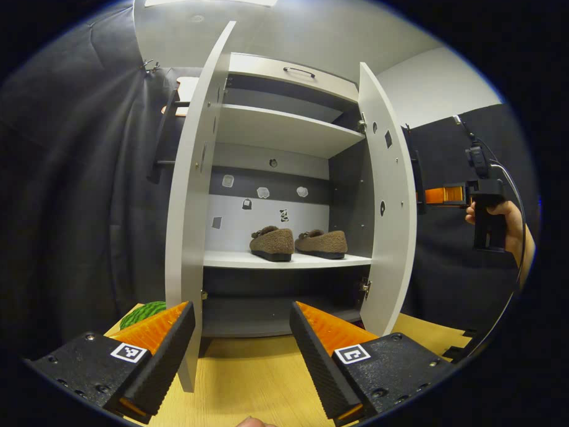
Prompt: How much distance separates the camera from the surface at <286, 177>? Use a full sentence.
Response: Measured from the camera, the surface at <286, 177> is 72.5 cm away.

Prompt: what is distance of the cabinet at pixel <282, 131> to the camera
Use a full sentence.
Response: The estimated depth of the cabinet at pixel <282, 131> from the camera is 59.0 cm.

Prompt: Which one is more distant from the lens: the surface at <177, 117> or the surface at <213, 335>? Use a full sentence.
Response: Of the surface at <177, 117> and the surface at <213, 335>, the one with the larger depth is the surface at <177, 117>.

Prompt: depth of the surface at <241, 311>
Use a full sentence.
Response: Along the camera's viewing axis, the surface at <241, 311> is 51.2 cm out.

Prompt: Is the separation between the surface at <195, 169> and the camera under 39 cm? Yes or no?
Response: yes

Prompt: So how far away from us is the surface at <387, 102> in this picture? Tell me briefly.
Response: The depth at the surface at <387, 102> is 44.2 cm.

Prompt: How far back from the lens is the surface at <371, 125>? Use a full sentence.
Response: The camera is separated from the surface at <371, 125> by 52.6 cm.

